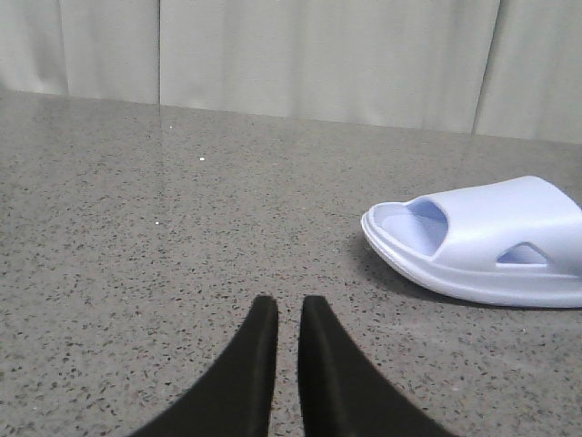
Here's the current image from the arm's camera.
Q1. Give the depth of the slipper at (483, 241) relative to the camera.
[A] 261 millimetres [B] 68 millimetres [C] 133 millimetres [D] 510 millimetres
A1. A

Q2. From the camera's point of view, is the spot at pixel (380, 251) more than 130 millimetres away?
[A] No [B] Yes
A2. B

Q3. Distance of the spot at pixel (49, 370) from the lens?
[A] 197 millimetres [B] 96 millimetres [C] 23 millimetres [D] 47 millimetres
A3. A

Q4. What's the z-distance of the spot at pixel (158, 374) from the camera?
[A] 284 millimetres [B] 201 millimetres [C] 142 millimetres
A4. B

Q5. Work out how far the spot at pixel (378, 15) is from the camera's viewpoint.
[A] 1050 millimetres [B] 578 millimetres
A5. B

